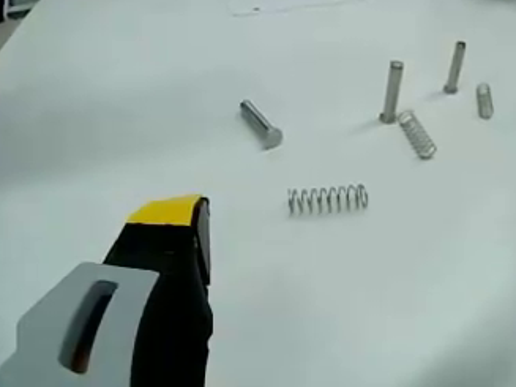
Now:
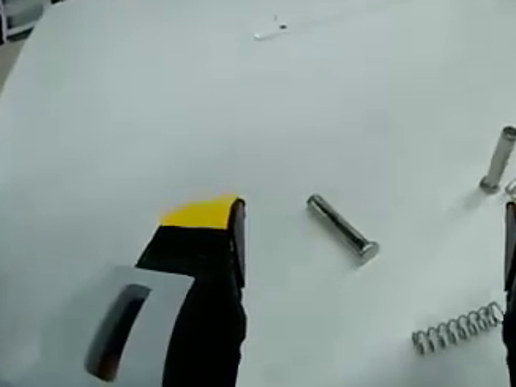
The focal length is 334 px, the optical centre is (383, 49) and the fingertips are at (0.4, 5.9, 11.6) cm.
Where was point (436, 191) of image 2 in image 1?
[342, 116]
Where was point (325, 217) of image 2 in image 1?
[250, 114]
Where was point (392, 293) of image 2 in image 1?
[284, 167]
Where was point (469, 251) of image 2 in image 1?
[355, 154]
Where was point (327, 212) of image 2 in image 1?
[252, 110]
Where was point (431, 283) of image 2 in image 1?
[317, 166]
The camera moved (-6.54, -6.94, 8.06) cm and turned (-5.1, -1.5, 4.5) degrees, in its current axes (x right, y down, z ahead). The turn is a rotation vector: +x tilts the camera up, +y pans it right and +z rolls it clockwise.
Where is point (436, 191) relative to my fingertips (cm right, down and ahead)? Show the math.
Match in image 1: (342, 116)
Lens distortion: too large to triangulate
Depth ≈ 23.1 cm
Right of the camera ≈ 3.9 cm
Down from the camera ≈ 10.6 cm
From the fingertips = (right, down, depth) − fingertips = (3.9, 10.6, 23.1) − (0.4, 5.9, 11.6) = (3.5, 4.7, 11.5) cm
Would closing now pinch that exact spot? no
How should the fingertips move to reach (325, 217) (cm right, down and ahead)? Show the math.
Match in image 1: (250, 114)
Lens distortion: too large to triangulate
Depth ≈ 19.6 cm
Right of the camera ≈ -3.8 cm
Down from the camera ≈ 10.9 cm
From the fingertips = (right, down, depth) − fingertips = (-3.8, 10.9, 19.6) − (0.4, 5.9, 11.6) = (-4.2, 5.0, 8.0) cm
Would closing now pinch that exact spot? no
